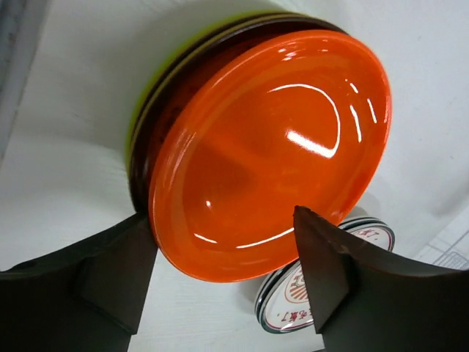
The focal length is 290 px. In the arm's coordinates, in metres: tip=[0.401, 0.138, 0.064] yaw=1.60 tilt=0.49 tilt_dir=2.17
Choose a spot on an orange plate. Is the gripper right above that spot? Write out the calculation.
Orange plate: at (286, 130)
Where the gripper would land: (213, 192)
Gap right in the image: about 0.049 m
Gap up in the image: about 0.026 m
Image right, in the arm's axes = (cos(yaw), sin(yaw)) = (cos(1.60), sin(1.60)) = (-0.029, 1.000)
Image up, in the arm's axes = (-sin(yaw), cos(yaw)) = (-1.000, -0.029)
Move = gap right * image right + gap up * image up = 0.049 * (-0.029, 1.000) + 0.026 * (-1.000, -0.029) = (-0.027, 0.048) m
New position = tip + move = (0.401, 0.138) + (-0.027, 0.048) = (0.374, 0.186) m
Distance to move = sqrt((-0.027)^2 + 0.048^2) = 0.055 m
Lined up (within 0.02 m)? 0.055 >= 0.02, so no
